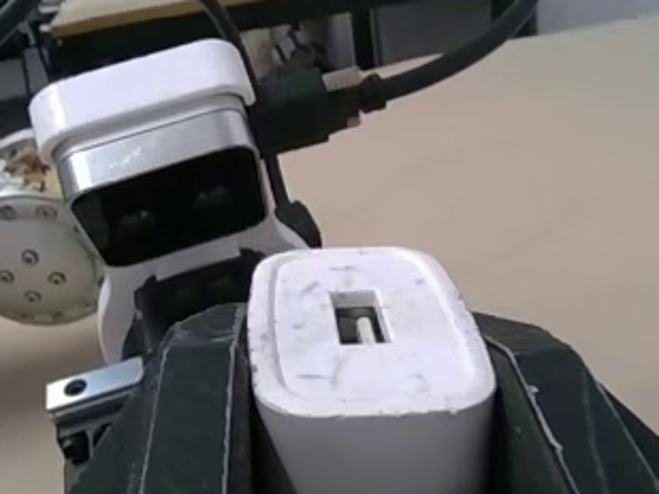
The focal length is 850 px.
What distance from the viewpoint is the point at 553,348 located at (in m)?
0.079

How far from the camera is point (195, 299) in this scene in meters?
0.210

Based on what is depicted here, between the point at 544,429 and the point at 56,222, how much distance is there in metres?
0.237

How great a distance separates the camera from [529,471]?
6.7cm

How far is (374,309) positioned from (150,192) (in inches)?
4.45

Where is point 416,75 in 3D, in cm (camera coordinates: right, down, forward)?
(2.3, -4.6, 22.7)

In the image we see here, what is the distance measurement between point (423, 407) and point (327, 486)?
0.011m

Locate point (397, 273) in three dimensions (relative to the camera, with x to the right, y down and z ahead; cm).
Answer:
(0.7, 0.3, 8.9)

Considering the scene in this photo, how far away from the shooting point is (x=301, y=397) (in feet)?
0.232

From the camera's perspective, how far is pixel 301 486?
0.235ft

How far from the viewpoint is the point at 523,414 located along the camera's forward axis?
7.0 centimetres

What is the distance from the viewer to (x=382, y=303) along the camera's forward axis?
0.083 meters

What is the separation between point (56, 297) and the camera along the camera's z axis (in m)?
0.291

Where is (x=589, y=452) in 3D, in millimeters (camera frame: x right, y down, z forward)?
(20, 16, 66)

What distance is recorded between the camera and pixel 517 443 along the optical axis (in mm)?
70
